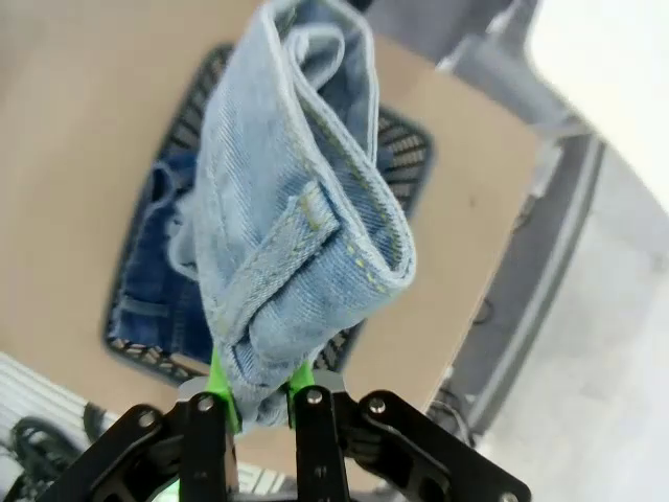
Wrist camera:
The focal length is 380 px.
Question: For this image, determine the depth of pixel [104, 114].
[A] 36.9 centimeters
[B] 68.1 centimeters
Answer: A

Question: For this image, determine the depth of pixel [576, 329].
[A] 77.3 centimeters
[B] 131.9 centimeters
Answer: B

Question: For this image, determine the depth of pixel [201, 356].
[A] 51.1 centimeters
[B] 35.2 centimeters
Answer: B

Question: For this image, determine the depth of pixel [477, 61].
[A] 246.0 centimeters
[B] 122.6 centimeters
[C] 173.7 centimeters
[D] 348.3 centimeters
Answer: B

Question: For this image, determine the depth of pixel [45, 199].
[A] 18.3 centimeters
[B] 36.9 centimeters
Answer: B

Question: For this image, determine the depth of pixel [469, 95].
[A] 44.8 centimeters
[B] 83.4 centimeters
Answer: A

